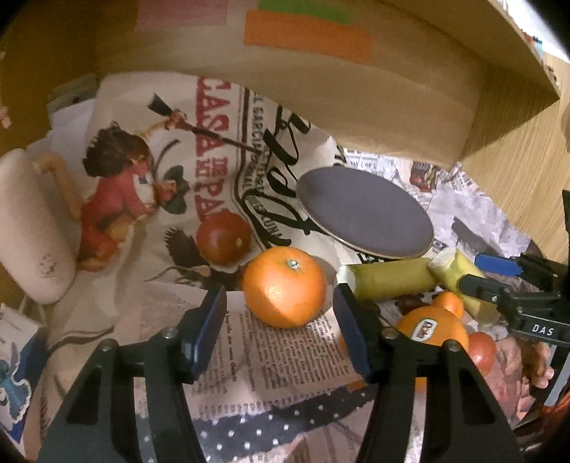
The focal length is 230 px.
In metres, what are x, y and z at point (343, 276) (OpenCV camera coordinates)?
(0.051, 0.039, 0.190)

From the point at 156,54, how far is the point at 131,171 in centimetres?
20.8

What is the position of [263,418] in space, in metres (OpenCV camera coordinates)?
(-0.012, 0.112, 0.103)

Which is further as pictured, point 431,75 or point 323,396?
point 431,75

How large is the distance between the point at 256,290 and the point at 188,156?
0.583ft

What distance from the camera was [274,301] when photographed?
0.146 meters

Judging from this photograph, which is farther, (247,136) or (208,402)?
(247,136)

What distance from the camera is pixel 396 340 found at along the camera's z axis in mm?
69

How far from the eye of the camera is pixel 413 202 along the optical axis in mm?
310

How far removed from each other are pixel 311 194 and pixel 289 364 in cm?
20.4

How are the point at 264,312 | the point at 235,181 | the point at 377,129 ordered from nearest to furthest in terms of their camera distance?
1. the point at 264,312
2. the point at 235,181
3. the point at 377,129

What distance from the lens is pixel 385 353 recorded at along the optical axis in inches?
2.62

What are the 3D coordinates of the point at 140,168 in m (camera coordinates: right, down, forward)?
(-0.157, -0.068, 0.207)

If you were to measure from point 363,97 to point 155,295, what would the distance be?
414mm

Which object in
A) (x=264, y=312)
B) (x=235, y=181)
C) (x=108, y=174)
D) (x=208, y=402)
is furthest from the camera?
(x=235, y=181)

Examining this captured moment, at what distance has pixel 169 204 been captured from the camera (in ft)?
0.775

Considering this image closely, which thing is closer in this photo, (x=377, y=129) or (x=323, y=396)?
(x=323, y=396)

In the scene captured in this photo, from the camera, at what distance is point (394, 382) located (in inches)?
1.99

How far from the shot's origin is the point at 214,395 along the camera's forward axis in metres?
0.109

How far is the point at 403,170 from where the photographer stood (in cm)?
42.4

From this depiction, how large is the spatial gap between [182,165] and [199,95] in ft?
0.271

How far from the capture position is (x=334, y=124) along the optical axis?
1.195 ft

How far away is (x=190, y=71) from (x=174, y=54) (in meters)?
0.042
